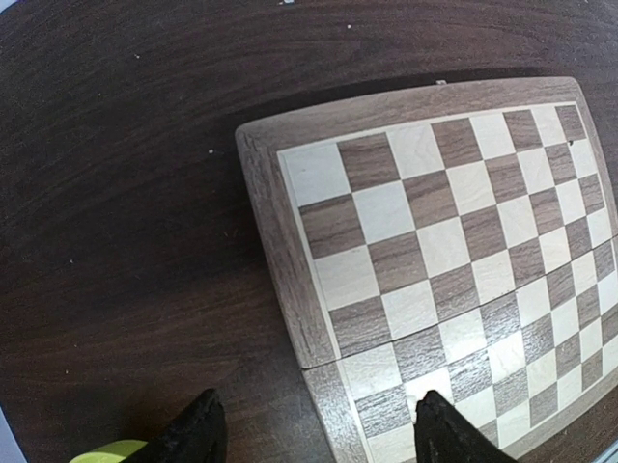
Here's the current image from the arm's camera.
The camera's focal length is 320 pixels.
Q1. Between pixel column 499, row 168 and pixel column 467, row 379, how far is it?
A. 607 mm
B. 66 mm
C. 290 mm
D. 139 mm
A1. D.

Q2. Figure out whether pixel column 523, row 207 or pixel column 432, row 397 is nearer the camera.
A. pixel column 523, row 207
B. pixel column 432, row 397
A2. B.

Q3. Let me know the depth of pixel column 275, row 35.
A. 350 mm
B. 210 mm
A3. B.

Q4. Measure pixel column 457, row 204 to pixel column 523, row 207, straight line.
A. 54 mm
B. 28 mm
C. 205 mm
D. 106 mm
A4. A.

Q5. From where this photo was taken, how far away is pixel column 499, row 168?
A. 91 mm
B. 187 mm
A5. B.

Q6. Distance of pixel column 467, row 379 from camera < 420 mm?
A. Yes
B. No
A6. A.

